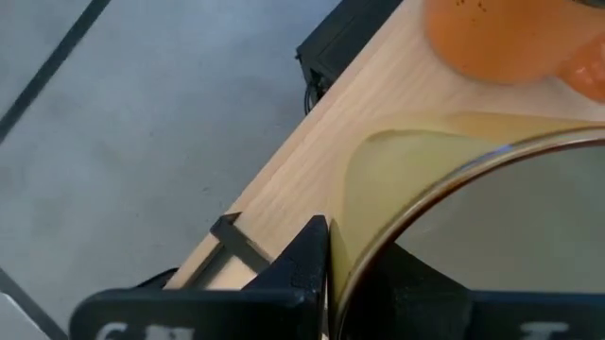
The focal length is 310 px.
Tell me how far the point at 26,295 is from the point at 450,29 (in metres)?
1.515

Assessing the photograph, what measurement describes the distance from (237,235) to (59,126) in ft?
4.112

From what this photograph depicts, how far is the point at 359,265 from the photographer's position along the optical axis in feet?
0.227

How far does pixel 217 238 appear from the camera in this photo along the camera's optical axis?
19.7cm

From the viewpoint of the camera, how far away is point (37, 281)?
108.7 centimetres

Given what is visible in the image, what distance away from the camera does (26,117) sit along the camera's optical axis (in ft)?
3.648

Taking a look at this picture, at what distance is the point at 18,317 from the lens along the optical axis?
3.524ft

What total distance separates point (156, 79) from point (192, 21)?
239 mm

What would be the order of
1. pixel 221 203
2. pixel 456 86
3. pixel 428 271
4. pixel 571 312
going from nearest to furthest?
pixel 571 312
pixel 428 271
pixel 456 86
pixel 221 203

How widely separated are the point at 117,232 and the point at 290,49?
0.867 metres

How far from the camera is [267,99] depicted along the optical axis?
1.015 m

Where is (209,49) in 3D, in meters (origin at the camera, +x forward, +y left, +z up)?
(1.045, 0.329, 0.425)

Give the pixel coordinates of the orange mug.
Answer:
[500, 38]

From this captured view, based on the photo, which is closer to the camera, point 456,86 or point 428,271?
point 428,271

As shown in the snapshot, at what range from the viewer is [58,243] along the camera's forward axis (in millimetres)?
1080

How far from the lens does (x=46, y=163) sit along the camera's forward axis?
3.593 feet

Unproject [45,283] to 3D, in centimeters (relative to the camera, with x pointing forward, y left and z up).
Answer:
(108.4, 92.9, -39.6)

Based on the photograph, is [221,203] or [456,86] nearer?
[456,86]
